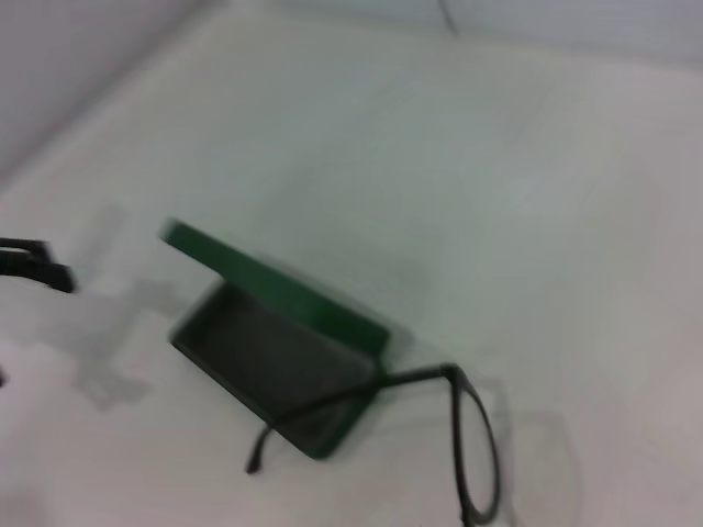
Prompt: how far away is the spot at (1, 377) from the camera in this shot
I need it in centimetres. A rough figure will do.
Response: Somewhere near 52 centimetres.

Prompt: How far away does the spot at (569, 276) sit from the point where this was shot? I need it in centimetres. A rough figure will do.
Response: Estimated at 37 centimetres.

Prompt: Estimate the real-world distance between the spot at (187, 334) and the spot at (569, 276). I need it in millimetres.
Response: My estimate is 259 millimetres.

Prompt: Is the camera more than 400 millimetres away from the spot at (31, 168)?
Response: Yes.

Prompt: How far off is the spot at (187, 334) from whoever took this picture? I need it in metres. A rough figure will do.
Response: Somewhere near 0.47 metres.

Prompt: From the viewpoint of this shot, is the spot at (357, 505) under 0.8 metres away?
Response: Yes.

